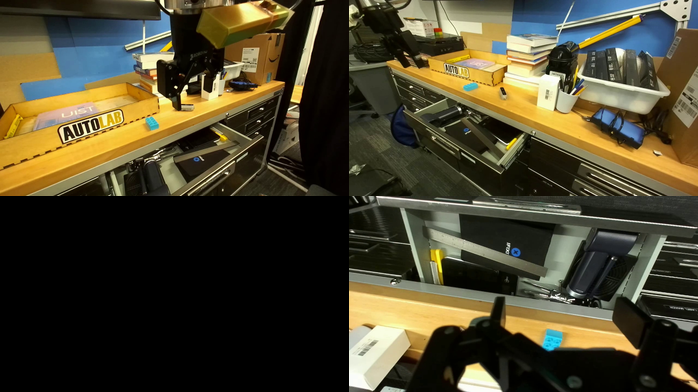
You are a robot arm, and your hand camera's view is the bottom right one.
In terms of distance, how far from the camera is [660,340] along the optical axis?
93 mm

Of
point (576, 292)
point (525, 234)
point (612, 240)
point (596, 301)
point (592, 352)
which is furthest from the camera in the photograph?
point (596, 301)

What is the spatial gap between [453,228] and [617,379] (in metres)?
0.495

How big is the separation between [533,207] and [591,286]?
0.210 metres

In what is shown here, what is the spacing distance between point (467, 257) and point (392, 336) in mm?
250

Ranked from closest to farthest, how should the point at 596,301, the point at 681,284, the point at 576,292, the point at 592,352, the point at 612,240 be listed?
the point at 592,352
the point at 612,240
the point at 576,292
the point at 596,301
the point at 681,284

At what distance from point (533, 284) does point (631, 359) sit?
0.430 m

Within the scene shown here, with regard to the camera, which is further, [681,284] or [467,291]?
[681,284]

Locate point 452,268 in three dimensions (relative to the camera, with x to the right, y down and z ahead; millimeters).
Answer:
(-180, -66, 506)

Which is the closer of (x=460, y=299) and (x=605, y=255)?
(x=605, y=255)

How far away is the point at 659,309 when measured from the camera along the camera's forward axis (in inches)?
18.19

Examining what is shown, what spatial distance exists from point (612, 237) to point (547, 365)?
0.354 meters

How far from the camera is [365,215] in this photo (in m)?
0.830

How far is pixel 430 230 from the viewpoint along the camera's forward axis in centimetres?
48.6

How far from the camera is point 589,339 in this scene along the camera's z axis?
1.296 feet

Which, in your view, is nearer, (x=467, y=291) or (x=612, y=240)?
(x=612, y=240)

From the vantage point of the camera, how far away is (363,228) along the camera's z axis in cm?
71.8

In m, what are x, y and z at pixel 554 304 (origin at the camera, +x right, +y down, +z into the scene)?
(0.067, 0.022, 0.438)

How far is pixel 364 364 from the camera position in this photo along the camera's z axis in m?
0.395

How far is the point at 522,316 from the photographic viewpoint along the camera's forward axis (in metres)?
0.400

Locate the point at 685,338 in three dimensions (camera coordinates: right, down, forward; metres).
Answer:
(0.089, 0.024, 0.111)

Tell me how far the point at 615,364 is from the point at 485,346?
67mm

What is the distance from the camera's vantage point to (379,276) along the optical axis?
0.483 metres
